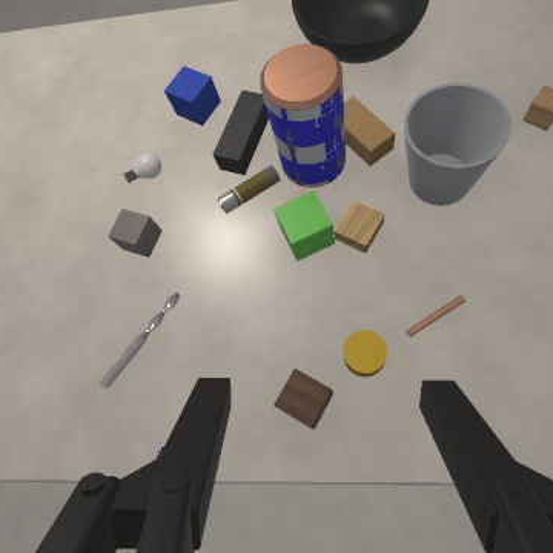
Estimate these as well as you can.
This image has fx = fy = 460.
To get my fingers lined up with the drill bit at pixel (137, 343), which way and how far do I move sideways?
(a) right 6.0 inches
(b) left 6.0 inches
(b)

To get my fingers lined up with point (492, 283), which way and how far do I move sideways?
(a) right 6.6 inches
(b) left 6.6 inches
(a)

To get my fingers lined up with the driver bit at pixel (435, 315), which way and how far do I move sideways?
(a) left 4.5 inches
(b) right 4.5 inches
(b)

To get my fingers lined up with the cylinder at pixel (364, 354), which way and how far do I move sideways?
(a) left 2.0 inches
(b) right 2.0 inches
(b)

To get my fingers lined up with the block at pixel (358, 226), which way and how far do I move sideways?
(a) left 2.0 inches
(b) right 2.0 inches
(b)

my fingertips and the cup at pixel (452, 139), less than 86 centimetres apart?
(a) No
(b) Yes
(b)

